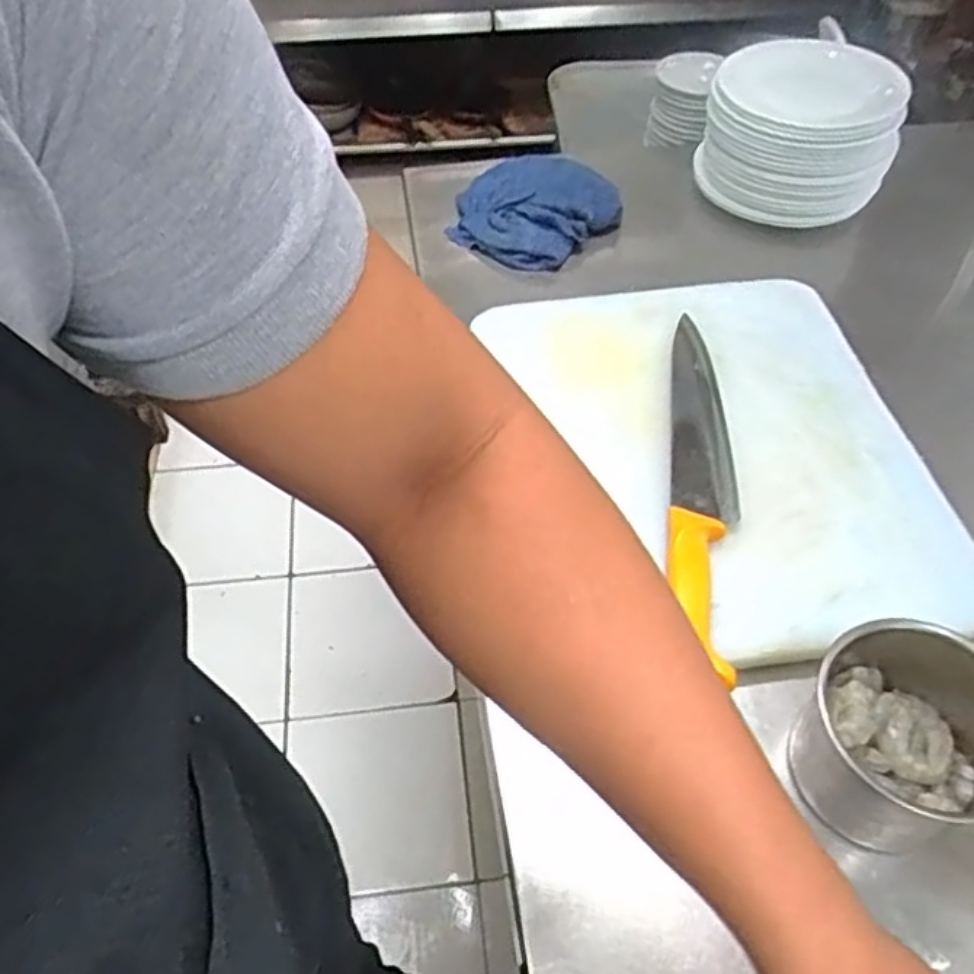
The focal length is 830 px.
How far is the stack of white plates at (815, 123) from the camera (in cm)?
90.8
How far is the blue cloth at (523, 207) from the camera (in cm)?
89.9
